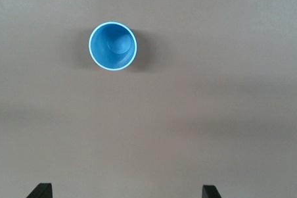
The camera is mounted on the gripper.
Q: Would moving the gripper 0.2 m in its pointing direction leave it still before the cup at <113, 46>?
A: yes
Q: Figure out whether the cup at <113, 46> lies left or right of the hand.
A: left
